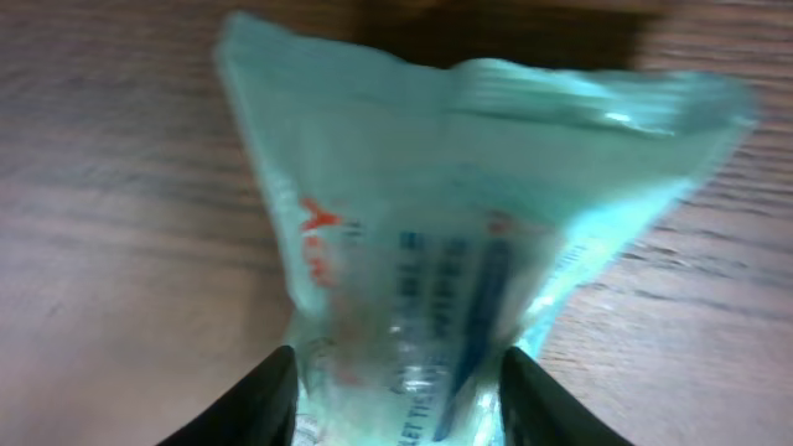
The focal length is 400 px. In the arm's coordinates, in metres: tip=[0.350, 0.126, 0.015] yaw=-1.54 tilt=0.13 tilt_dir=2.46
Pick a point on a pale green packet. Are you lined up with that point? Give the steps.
Pale green packet: at (466, 180)
Going straight down, the gripper lands at: (392, 369)
Offset right in the picture ≈ 0.014 m
Offset up in the picture ≈ 0.045 m
Picture right, in the arm's axes = (cos(yaw), sin(yaw)) = (cos(-1.54), sin(-1.54)) = (0.031, -1.000)
Picture up, in the arm's axes = (-sin(yaw), cos(yaw)) = (1.000, 0.031)
Move = offset right × picture right + offset up × picture up = 0.014 × (0.031, -1.000) + 0.045 × (1.000, 0.031) = (0.045, -0.013) m
Goal = tip + move = (0.350, 0.126) + (0.045, -0.013) = (0.395, 0.113) m
Distance to move = √(0.045² + (-0.013)²) = 0.047 m
Lined up (within 0.02 m)? 0.047 ≥ 0.02, so no
